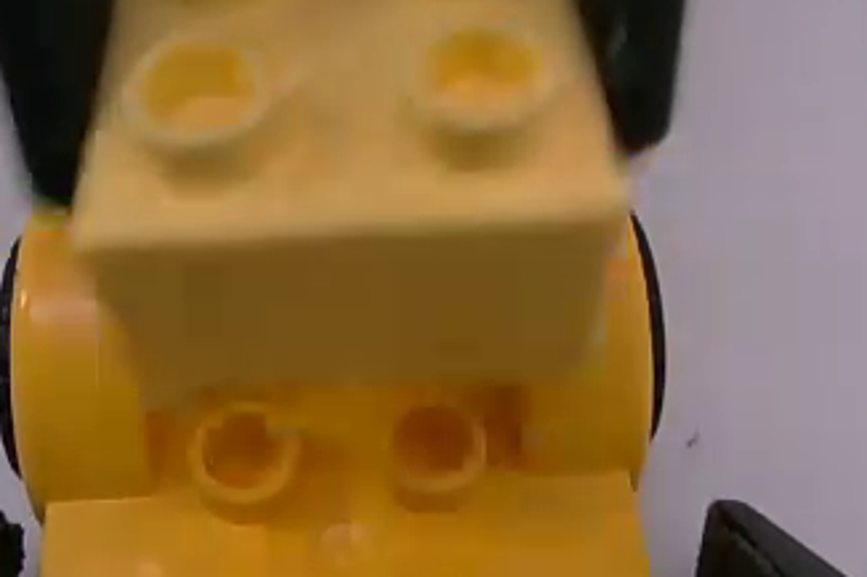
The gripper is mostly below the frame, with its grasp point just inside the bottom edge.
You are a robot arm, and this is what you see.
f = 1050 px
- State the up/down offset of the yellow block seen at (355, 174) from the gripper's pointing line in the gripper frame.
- Up: 4.5 cm
